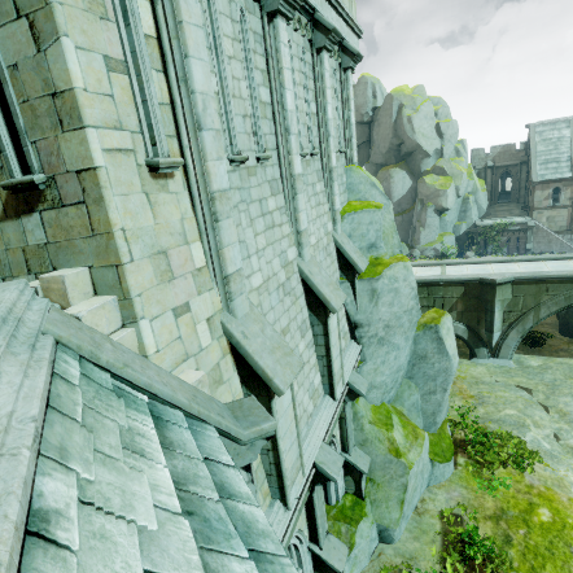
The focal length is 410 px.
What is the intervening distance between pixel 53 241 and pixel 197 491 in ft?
10.6

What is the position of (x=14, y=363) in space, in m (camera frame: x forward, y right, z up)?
(2.44, -1.68, -0.48)

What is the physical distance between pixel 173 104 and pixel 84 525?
4789mm

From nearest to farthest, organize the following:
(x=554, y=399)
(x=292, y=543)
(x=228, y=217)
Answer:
(x=228, y=217) < (x=292, y=543) < (x=554, y=399)

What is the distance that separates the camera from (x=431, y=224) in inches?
1955

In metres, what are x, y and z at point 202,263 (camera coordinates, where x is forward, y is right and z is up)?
(5.52, -1.12, 0.27)

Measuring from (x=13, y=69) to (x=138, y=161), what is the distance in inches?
50.8

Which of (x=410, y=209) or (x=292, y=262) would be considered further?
(x=410, y=209)

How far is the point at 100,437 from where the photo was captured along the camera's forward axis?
7.67 ft

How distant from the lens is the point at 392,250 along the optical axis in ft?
47.3

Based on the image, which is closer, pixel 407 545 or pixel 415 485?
pixel 407 545

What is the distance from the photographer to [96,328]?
13.1ft

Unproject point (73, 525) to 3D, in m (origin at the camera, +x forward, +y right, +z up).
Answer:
(1.49, -0.84, -0.94)

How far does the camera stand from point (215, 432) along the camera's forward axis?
12.7ft

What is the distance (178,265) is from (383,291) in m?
8.25

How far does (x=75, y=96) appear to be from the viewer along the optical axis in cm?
385

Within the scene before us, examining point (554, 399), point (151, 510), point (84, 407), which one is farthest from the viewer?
point (554, 399)

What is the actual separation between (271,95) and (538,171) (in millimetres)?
50227

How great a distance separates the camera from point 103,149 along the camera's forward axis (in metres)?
4.08

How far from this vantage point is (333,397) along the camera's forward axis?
9.52 metres

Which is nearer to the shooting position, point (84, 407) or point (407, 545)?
point (84, 407)

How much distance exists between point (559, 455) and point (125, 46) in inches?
731

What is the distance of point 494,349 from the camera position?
920 inches
